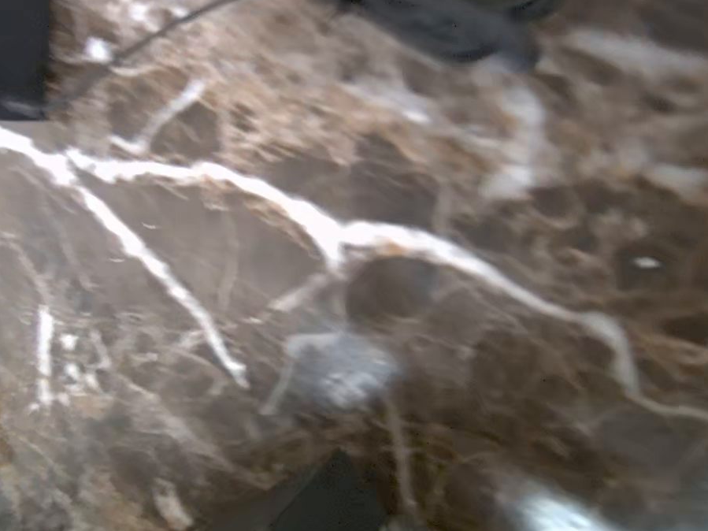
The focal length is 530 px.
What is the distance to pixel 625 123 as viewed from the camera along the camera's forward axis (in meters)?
0.100

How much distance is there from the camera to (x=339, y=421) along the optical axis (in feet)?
0.434

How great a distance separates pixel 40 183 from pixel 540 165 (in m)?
0.152

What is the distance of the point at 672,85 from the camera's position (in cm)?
9.7

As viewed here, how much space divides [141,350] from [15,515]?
126 mm

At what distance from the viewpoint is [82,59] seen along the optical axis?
147mm

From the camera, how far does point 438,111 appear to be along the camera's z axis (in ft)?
0.363

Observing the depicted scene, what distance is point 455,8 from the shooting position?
0.348 ft

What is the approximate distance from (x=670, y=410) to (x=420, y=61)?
72mm

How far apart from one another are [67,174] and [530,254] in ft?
0.448

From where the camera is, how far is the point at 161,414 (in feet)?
0.519

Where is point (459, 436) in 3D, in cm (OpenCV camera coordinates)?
(2.0, 3.4, 12.1)

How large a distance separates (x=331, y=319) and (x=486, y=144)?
4.9 centimetres

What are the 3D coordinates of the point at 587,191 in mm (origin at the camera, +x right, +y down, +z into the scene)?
(38, -12, 104)

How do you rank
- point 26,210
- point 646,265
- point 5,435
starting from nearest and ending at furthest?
1. point 646,265
2. point 26,210
3. point 5,435

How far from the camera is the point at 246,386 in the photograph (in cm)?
14.2

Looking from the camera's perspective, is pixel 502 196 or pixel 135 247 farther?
pixel 135 247

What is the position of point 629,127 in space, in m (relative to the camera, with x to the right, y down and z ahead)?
(0.043, -0.021, 0.100)

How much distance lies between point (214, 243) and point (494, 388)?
0.073m

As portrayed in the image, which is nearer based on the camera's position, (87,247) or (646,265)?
(646,265)

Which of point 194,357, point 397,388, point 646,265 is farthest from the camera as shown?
point 194,357

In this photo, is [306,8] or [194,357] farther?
[194,357]

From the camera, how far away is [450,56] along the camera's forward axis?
108 mm
